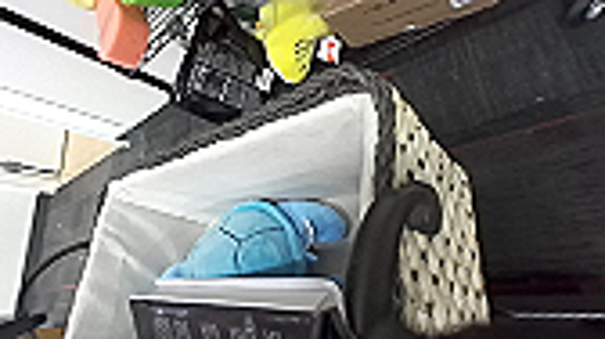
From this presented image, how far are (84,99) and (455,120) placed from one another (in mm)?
1597

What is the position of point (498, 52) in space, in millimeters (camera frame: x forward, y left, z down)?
(771, -506, -296)

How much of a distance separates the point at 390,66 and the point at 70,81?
1350 millimetres

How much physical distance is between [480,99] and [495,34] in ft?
0.561

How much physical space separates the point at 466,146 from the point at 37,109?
72.87 inches

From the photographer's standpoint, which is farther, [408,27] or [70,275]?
[70,275]

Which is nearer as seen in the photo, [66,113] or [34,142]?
[66,113]

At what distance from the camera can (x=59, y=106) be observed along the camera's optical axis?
5.001ft

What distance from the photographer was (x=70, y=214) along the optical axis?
2343 millimetres

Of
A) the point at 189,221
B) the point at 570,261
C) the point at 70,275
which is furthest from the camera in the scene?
the point at 70,275

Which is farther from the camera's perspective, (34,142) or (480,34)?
(34,142)

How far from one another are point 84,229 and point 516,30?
248.8cm

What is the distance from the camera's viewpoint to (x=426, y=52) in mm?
890

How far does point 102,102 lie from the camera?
154.2 centimetres

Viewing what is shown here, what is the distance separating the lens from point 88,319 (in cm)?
35.5

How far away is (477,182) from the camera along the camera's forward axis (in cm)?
74.3

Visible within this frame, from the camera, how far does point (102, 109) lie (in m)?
1.589

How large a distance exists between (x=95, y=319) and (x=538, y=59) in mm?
965

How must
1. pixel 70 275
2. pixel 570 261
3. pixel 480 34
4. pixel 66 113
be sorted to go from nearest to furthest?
pixel 570 261, pixel 480 34, pixel 66 113, pixel 70 275

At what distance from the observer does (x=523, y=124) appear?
710 mm

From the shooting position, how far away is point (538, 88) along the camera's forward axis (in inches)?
27.74

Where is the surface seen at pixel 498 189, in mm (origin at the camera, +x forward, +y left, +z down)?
(715, -468, 39)

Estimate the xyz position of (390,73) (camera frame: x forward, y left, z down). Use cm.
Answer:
(94.5, -29.1, -29.5)
